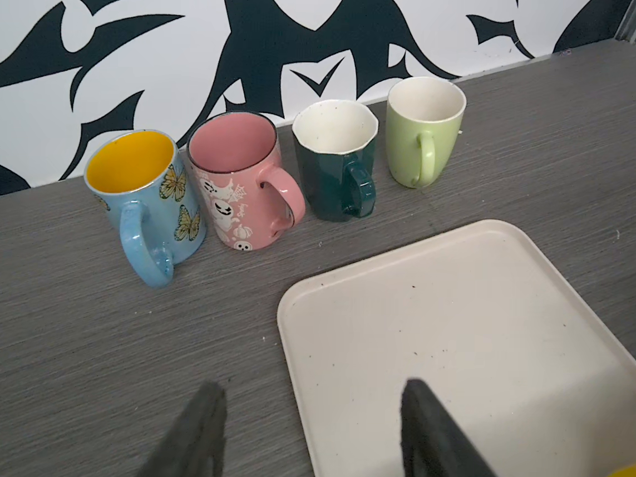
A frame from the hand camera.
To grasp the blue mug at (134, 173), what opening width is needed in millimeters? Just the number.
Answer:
78
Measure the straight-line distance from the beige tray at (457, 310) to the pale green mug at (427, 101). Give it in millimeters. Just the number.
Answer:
220
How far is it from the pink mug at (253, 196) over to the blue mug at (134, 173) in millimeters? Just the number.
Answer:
136
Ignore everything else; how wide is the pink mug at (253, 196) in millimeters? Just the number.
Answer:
80
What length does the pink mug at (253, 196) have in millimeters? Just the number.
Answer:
136
